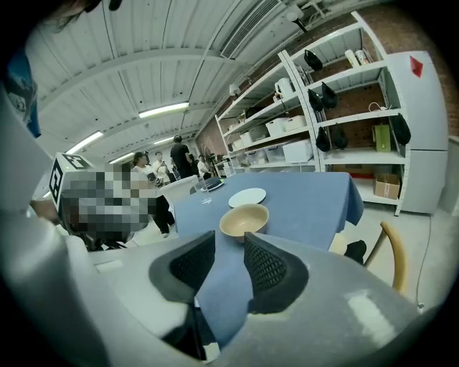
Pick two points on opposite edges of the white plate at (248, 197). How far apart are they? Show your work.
Real size ≈ 15.4 cm
Edges: (229, 200), (266, 193)
Size in pixels = √((266 − 229)² + (200 − 193)²) = 38 px
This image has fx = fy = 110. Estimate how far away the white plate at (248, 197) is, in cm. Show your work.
Depth = focal length × real size / size in pixels = 110 × 15.4 / 38 = 44.6 cm
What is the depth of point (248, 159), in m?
2.060
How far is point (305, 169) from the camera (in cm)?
122.4
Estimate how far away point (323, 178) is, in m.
0.345
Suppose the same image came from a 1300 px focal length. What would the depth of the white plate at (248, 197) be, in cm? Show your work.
Depth = focal length × real size / size in pixels = 1300 × 15.4 / 38 = 526.8 cm
